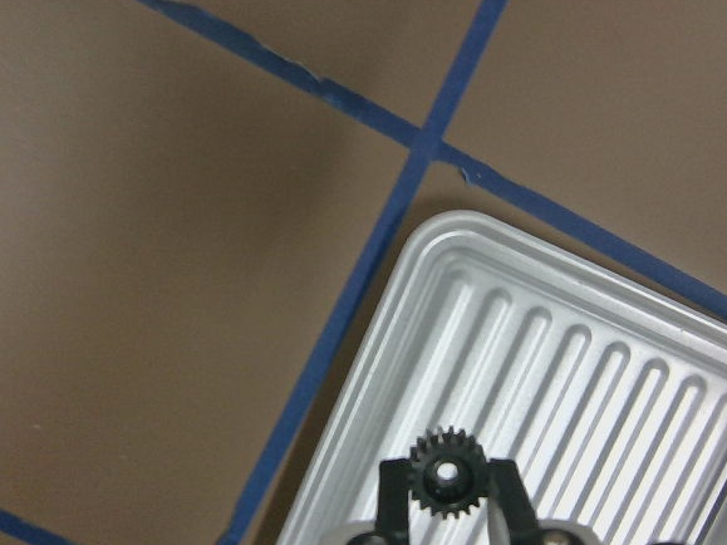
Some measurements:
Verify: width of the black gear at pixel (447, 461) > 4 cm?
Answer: No.
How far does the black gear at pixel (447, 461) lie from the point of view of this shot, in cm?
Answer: The camera is 15.7 cm from the black gear at pixel (447, 461).
